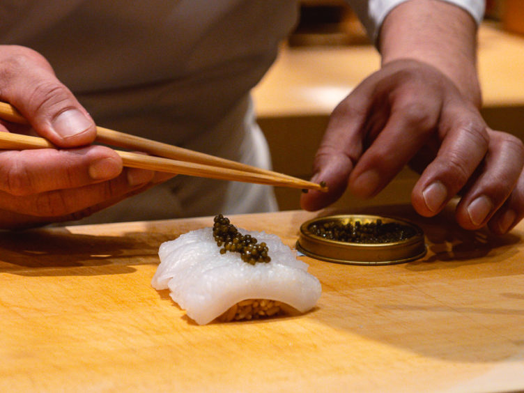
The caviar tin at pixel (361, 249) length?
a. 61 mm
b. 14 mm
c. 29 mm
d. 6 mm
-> a.
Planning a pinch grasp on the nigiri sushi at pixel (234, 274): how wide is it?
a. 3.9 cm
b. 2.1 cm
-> a.
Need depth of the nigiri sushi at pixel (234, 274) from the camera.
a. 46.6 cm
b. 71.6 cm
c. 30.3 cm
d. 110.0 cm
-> a.
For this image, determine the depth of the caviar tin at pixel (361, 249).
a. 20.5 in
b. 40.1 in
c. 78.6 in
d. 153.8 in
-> a.
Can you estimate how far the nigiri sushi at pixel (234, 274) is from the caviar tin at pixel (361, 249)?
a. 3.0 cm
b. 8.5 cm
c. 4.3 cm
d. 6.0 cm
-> b.
